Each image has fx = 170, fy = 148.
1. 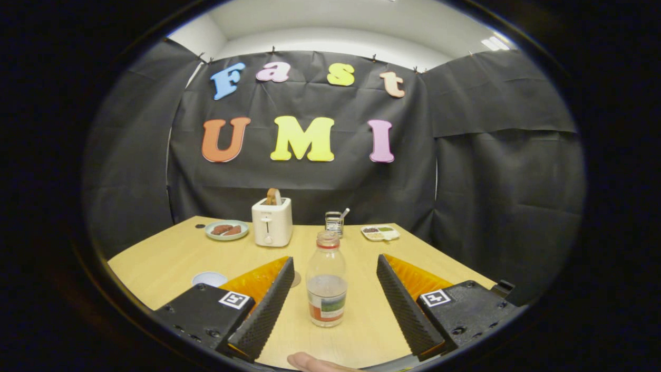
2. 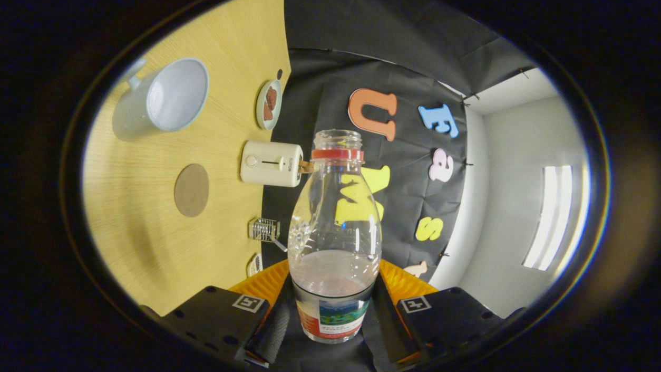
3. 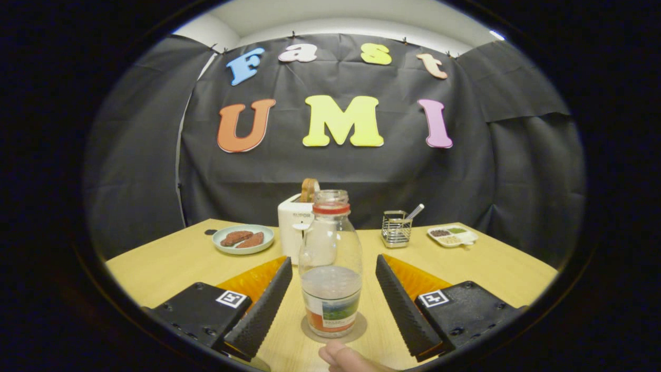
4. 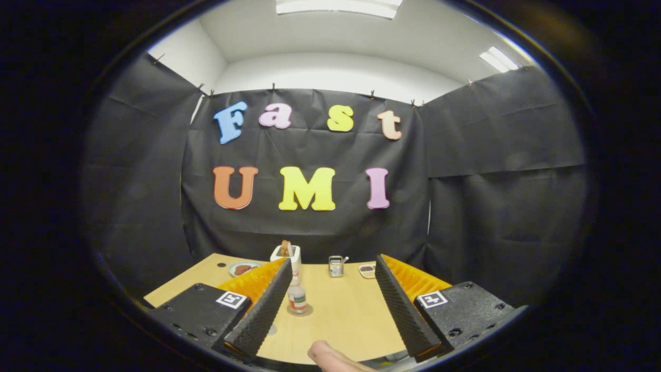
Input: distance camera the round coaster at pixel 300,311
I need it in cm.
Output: Around 44.2cm.
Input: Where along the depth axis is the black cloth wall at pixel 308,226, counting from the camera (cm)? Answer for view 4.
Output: Around 100.2cm.
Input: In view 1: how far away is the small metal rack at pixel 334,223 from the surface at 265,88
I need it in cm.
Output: Around 99.8cm.
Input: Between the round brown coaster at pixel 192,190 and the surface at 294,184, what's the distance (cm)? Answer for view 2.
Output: Around 26.4cm.
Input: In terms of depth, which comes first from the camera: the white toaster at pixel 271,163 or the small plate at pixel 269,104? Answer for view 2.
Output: The white toaster.
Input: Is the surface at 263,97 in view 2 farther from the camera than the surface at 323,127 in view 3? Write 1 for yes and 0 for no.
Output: 0
